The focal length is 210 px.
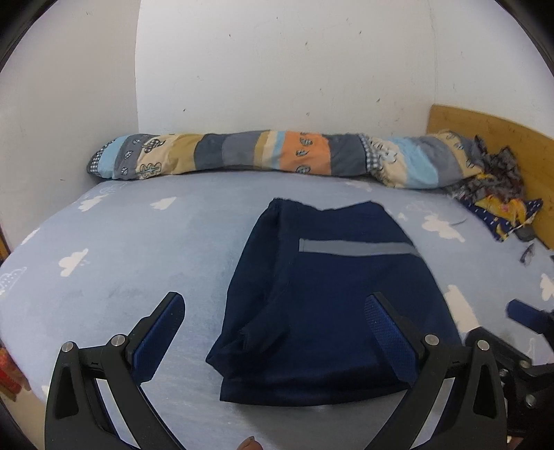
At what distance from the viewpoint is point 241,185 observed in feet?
2.078

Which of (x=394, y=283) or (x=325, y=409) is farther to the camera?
(x=394, y=283)

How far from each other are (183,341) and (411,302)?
0.879 ft

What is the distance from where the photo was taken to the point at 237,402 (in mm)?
143

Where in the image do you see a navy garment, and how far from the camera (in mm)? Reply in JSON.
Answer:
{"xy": [329, 294], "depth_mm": 224}

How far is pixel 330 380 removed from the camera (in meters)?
0.146

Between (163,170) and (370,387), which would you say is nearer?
(370,387)

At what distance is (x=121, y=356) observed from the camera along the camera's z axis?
2.06 inches

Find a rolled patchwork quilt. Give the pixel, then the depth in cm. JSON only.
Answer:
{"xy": [242, 152], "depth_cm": 68.8}

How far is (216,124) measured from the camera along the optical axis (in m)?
1.123

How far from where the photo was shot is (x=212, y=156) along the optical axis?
0.698m

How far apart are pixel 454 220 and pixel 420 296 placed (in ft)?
1.421

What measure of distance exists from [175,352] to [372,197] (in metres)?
0.598

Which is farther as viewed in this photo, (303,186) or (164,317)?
(303,186)

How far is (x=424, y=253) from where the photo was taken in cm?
33.9

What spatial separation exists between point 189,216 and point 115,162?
0.614 meters

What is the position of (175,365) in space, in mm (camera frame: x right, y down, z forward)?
(-109, 144, 179)

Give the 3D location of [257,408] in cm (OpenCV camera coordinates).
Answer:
(-1.7, 16.4, 14.6)

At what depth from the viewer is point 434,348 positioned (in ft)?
0.187
